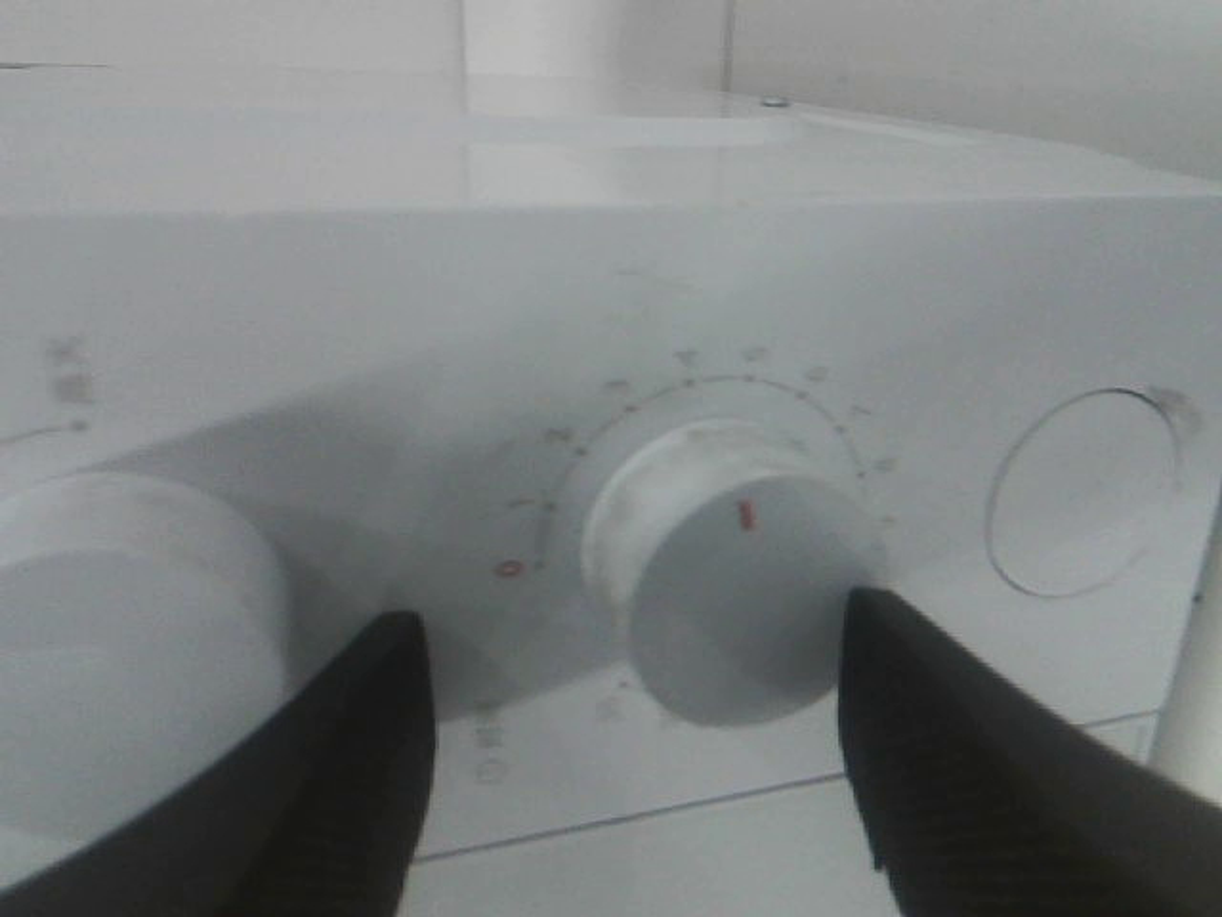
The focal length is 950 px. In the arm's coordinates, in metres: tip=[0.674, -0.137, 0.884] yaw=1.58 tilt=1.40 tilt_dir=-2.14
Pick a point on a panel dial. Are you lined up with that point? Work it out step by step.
Panel dial: pixel (736, 595)
Spot straight below the gripper: (690, 672)
Error right in the picture ≈ 0.011 m
Error up in the picture ≈ 0.010 m
Picture right, in the arm's axes = (cos(yaw), sin(yaw)) = (cos(1.58), sin(1.58)) = (-0.009, 1.000)
Picture up, in the arm's axes = (-sin(yaw), cos(yaw)) = (-1.000, -0.009)
Move = error right * picture right + error up * picture up = 0.011 * (-0.009, 1.000) + 0.010 * (-1.000, -0.009) = (-0.010, 0.011) m
Target = tip + move = (0.674, -0.137) + (-0.010, 0.011) = (0.664, -0.126) m
Length of the move = sqrt((-0.010)^2 + 0.011^2) = 0.015 m
Lined up (within 0.02 m)? 0.015 < 0.02, so yes
